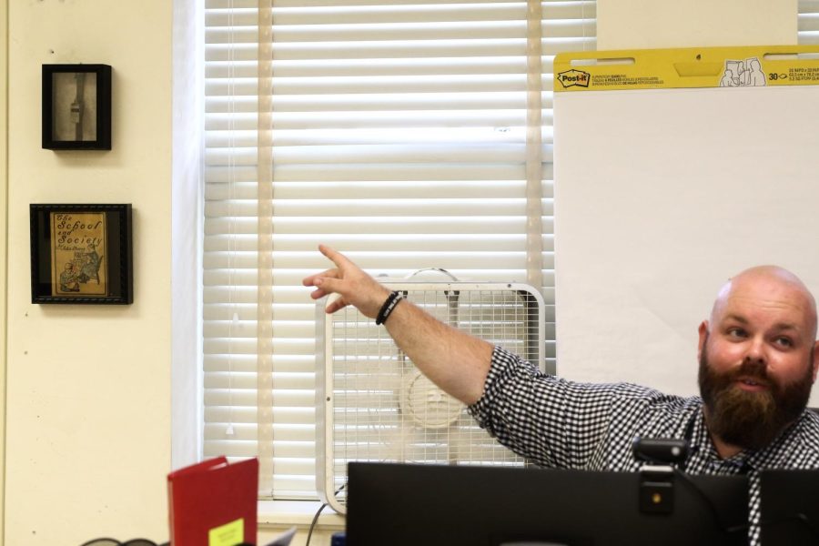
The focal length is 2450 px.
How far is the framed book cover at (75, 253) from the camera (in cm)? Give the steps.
Edges: (30, 253), (132, 253)
Physical span ≈ 22.5 cm
Span in pixels = 132 − 30 = 102 px
Depth = focal length × physical span ÷ span in pixels = 2450 × 22.5 ÷ 102 = 540.4 cm
